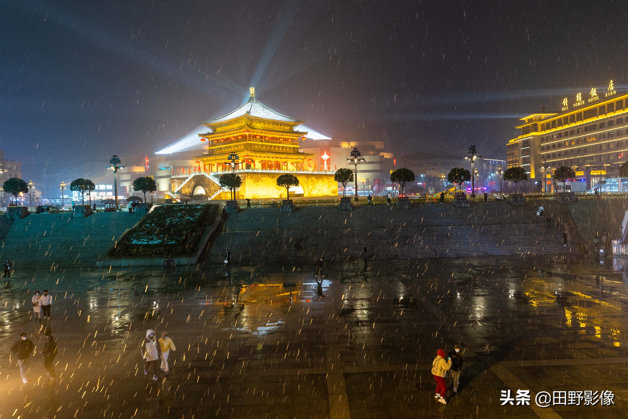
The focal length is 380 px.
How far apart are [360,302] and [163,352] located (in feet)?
25.9

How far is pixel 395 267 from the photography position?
2225 centimetres

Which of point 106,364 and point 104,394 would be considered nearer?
point 104,394

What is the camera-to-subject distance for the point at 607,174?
220ft

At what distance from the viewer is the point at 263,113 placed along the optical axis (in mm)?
57344

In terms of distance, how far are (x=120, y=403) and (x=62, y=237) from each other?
84.7 feet

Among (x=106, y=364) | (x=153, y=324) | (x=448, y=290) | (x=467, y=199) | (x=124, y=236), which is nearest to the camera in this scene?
(x=106, y=364)

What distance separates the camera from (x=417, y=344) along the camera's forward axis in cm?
1043

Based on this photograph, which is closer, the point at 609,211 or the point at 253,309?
the point at 253,309

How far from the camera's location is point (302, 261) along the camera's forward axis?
81.6 feet

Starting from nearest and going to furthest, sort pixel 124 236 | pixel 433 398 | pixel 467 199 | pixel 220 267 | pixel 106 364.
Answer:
pixel 433 398
pixel 106 364
pixel 220 267
pixel 124 236
pixel 467 199

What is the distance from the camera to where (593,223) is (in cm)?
2978

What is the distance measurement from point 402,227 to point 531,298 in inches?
564

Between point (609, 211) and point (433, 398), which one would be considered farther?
point (609, 211)

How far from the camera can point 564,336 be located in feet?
35.2

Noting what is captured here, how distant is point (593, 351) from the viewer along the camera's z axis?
9672 mm

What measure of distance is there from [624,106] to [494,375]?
80.2 meters

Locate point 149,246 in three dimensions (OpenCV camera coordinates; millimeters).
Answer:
(-11068, 2507, 25875)

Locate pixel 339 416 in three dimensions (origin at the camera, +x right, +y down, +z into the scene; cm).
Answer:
(46, 382, 707)

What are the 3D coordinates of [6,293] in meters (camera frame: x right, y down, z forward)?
(-13.90, 3.78, 17.39)

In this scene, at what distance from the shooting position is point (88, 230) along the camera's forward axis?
2984 centimetres

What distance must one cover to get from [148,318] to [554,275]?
1842cm

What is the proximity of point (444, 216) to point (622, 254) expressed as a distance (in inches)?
454
